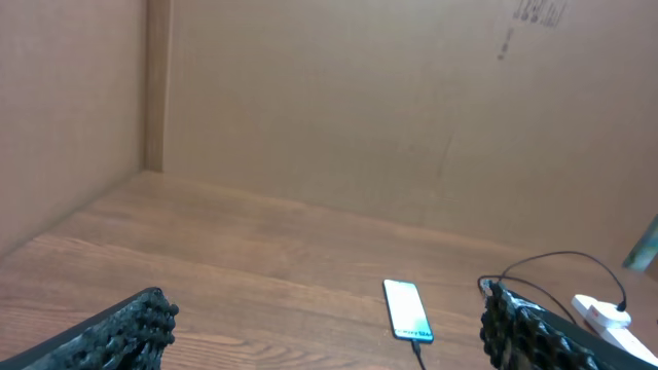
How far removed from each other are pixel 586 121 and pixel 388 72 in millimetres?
565

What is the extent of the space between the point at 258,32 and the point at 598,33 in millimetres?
860

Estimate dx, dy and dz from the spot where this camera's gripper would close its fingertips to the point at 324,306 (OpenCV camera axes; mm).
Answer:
(-10, 199, 547)

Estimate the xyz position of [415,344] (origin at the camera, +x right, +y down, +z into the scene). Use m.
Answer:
(0.153, 0.286, 0.597)

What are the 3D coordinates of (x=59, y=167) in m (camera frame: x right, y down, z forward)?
(-0.566, -0.039, 0.690)

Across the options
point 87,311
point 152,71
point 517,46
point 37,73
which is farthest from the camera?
point 152,71

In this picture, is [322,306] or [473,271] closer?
[322,306]

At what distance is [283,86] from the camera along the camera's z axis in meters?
0.912

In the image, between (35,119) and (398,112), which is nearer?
(35,119)

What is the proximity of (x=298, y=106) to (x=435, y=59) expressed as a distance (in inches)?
15.10

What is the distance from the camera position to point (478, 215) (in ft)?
3.368

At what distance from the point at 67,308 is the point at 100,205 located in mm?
337

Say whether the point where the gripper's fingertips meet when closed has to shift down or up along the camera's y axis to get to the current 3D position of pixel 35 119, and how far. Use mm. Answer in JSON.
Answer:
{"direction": "up", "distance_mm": 156}

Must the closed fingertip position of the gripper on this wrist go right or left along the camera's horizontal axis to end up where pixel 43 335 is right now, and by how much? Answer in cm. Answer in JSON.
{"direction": "left", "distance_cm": 41.2}

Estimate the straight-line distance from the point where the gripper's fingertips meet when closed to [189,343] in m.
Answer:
0.514

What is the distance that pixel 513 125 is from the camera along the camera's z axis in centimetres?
92.4

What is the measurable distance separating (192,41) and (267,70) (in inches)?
8.27

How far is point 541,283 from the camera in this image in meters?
0.877

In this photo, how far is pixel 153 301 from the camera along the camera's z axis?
88mm

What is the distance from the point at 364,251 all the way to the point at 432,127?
39.4 centimetres

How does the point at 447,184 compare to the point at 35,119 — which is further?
the point at 447,184

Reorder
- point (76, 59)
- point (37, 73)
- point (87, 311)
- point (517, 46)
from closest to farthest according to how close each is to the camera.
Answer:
point (87, 311)
point (37, 73)
point (76, 59)
point (517, 46)

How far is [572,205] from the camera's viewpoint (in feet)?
3.274

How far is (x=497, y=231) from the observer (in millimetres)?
1043

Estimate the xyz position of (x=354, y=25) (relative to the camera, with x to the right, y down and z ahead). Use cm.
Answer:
(6.1, -40.9, 84.8)

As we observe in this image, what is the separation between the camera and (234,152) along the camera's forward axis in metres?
0.986

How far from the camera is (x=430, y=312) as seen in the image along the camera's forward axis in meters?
0.685
